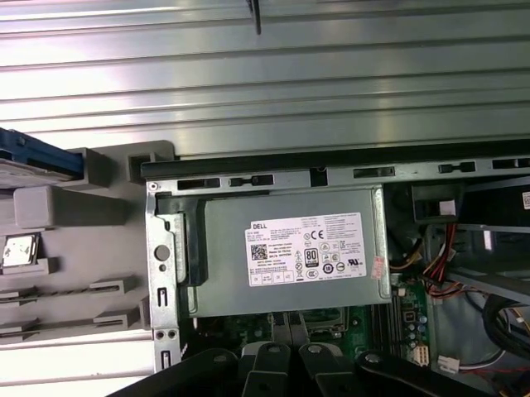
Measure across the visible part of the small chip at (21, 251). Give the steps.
Actual size ≈ 3.5 cm
Edge pixels: (19, 234), (23, 266)
Apparent size = √((23 − 19)² + (266 − 234)²) = 32 px
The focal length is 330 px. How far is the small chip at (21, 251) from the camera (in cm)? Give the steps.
Distance = focal length × actual size ÷ apparent size = 330 × 3.5 ÷ 32 = 36.1 cm
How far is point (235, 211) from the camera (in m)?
0.215
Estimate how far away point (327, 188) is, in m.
0.214
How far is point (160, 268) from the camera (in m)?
0.200
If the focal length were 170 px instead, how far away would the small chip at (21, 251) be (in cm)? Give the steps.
Distance = focal length × actual size ÷ apparent size = 170 × 3.5 ÷ 32 = 18.6 cm
